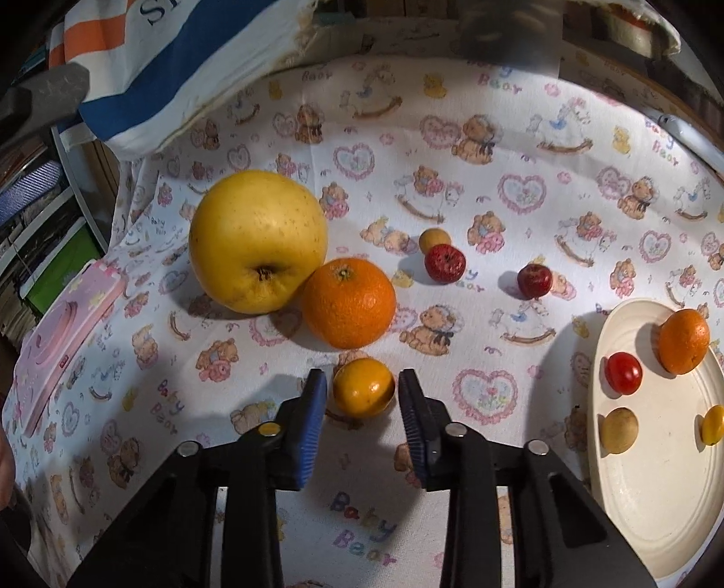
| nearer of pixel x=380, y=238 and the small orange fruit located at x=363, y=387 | the small orange fruit located at x=363, y=387 |
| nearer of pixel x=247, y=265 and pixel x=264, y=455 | pixel x=264, y=455 |
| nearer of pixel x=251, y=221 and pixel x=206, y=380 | pixel x=251, y=221 |
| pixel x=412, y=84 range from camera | 14 centimeters |
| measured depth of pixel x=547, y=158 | 14 centimeters |
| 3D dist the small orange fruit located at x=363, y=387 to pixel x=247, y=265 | 8 centimeters |
